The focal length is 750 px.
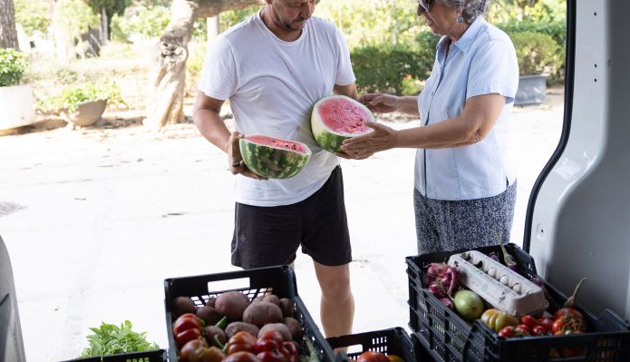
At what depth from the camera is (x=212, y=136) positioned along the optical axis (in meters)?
3.52

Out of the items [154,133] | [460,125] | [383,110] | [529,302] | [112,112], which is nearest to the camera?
[529,302]

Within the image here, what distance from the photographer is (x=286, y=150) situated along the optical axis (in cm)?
325

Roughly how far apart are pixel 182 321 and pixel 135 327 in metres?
3.48

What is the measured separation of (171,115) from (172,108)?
200 millimetres

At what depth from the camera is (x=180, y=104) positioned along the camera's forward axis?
589 inches

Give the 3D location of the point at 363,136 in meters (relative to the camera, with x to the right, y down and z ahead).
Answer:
(0.21, -0.19, 3.28)

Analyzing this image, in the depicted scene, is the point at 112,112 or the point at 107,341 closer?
the point at 107,341

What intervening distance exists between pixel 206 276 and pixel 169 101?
1243 centimetres

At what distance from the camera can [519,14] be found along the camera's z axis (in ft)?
70.1

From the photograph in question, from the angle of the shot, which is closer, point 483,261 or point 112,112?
point 483,261

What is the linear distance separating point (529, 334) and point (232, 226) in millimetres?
6030

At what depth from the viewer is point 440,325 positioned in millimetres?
2467

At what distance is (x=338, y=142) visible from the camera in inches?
132

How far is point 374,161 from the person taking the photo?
443 inches

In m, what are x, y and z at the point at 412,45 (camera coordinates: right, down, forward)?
(2.20, -3.04, 16.79)

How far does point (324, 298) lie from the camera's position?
3.95 metres

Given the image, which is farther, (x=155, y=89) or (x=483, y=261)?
(x=155, y=89)

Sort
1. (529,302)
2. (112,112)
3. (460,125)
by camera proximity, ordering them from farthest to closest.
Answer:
(112,112), (460,125), (529,302)

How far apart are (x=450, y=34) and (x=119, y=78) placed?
50.1ft

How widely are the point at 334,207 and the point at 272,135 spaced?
1.58ft

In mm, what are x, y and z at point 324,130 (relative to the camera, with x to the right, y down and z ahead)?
(45, -227, 3354)

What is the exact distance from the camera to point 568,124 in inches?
107
